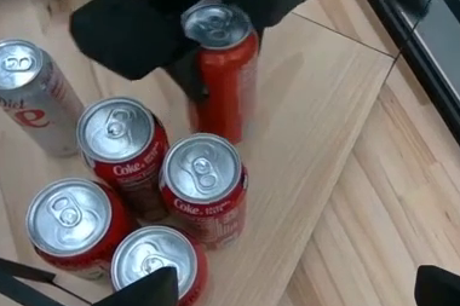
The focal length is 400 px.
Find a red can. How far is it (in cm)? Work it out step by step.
Position in the image: (80, 221)
Opposite edges: (34, 199), (115, 247)
Apparent span = √((115 − 34)² + (247 − 199)²) = 94 px
Actual span ≈ 6.2 cm
Depth = focal length × actual span / apparent span = 400 × 6.2 / 94 = 26.4 cm
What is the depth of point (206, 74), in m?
0.298
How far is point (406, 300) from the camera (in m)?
0.428
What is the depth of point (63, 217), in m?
0.259
